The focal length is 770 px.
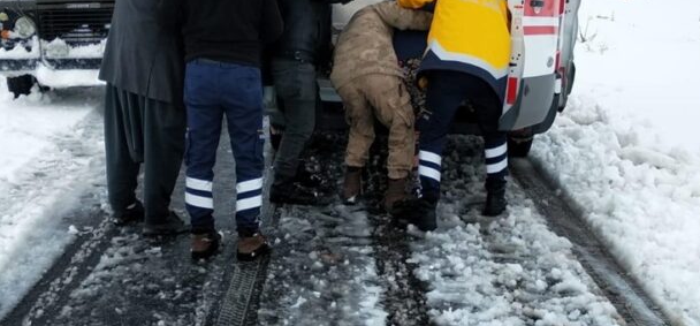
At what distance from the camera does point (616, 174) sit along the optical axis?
5898 mm

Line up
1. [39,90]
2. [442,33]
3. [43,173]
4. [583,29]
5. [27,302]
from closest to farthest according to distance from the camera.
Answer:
[27,302] < [442,33] < [43,173] < [39,90] < [583,29]

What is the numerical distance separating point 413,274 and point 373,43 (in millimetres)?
1701

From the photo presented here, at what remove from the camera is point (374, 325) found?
3.74 metres

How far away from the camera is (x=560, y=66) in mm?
5726

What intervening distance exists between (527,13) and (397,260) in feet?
5.84

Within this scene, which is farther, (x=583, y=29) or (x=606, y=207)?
(x=583, y=29)

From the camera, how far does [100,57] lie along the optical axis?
8.13 m

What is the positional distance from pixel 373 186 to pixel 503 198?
1.03 meters

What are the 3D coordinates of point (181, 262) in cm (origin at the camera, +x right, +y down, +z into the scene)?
(-97, 57, 445)

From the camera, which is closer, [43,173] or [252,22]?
[252,22]

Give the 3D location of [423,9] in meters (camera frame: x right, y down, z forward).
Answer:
(0.49, -1.03, 5.24)

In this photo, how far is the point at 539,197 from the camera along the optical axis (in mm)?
5716

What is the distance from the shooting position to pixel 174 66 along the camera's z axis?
14.8 ft

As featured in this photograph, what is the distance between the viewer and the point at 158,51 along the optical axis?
4471 millimetres

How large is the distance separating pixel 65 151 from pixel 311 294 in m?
3.54

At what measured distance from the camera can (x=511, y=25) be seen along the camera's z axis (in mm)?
4888

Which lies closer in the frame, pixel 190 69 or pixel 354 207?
pixel 190 69

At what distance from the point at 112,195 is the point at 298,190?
1.30 m

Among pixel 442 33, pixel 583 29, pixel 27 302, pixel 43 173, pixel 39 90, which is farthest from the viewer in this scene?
pixel 583 29

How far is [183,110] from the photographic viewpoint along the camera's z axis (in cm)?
467

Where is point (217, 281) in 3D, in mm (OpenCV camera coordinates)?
(-724, 645, 4207)

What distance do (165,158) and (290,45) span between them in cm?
116
